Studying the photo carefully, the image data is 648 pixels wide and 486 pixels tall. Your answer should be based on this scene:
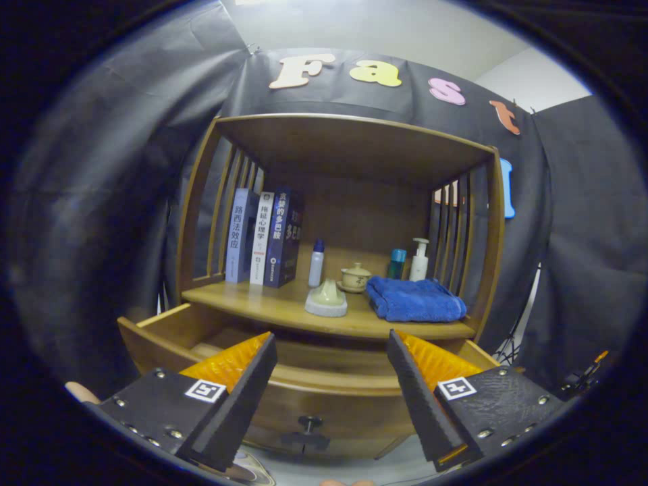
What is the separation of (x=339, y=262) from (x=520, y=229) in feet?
2.559

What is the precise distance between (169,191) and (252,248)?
1.518 ft

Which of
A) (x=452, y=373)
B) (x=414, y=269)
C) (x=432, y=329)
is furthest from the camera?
(x=414, y=269)

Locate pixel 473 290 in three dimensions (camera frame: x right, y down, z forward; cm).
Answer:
(54.8, 19.6, 66.1)

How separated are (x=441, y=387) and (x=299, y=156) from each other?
0.588 metres

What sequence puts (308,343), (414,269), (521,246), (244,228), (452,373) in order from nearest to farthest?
1. (452,373)
2. (308,343)
3. (244,228)
4. (414,269)
5. (521,246)

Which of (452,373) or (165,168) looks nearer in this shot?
(452,373)

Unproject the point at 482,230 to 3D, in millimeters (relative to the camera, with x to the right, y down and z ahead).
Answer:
(580, -60, 664)

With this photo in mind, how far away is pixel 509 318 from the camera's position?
0.656 metres

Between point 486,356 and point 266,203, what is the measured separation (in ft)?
1.920

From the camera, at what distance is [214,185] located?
72.1 cm

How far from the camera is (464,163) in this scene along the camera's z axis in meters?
0.382

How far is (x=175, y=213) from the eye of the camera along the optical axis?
26.19 inches

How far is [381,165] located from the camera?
0.520 metres

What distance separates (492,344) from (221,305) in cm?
105.7

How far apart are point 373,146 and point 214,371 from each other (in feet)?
1.582

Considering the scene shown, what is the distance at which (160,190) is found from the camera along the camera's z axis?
60.5 cm

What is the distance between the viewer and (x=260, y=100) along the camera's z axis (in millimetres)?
746

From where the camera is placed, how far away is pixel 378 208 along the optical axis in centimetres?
66.7

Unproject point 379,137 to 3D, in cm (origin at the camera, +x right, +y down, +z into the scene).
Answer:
(10.3, -23.7, 37.5)

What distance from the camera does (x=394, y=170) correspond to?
0.534 metres

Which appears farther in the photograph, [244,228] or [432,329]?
[244,228]
